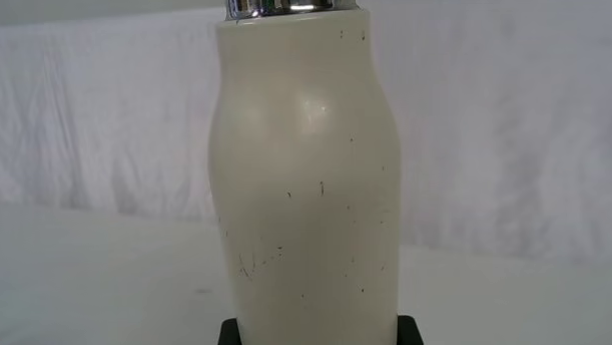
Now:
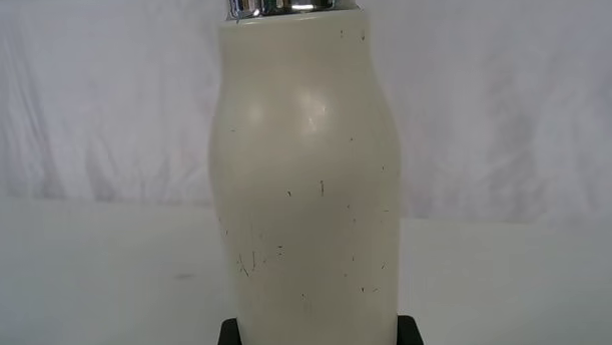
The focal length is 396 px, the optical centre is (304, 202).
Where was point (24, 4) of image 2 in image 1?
[68, 29]
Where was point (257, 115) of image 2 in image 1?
moved
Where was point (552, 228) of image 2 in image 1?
[554, 266]
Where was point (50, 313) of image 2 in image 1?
[73, 319]
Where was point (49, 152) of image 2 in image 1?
[78, 165]
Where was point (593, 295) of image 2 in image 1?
[587, 336]
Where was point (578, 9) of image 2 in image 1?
[584, 60]
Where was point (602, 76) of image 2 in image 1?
[607, 123]
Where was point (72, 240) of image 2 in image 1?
[95, 250]
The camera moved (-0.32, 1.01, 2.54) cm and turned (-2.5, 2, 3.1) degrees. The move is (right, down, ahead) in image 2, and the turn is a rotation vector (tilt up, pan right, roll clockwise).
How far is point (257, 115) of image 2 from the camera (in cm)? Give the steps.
In image 1: it moved, so can't triangulate
Estimated depth ≈ 11.2 cm
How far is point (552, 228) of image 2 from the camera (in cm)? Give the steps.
In image 1: (554, 266)
Lens distortion: small
Corrected for the turn = (554, 266) rotated by (2.5, -2, -3.1) degrees = (536, 234)
Disparity in x = 536 - 552 = -16 px
Pixels from centre = 536 - 304 = 232 px
Depth = (focal length × move right - pixels from centre × move ahead) / disparity = (396 × (-0.32) - 232 × 2.54) / (-16) = (-126.72 - 589.28) / (-16) = -716 / (-16) = 44.8 cm
